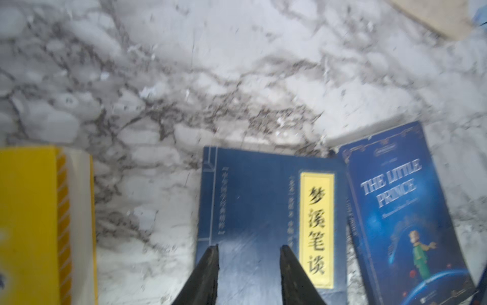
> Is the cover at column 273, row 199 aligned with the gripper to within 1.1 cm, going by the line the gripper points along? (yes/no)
No
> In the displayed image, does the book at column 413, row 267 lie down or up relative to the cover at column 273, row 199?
Down
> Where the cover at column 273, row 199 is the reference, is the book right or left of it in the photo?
Right
